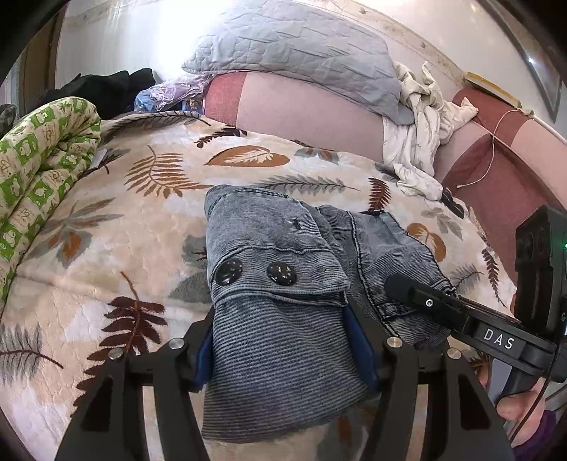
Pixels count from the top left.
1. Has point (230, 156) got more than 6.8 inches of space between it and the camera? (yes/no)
yes
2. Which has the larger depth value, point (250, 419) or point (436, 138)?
point (436, 138)
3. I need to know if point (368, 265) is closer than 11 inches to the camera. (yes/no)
yes
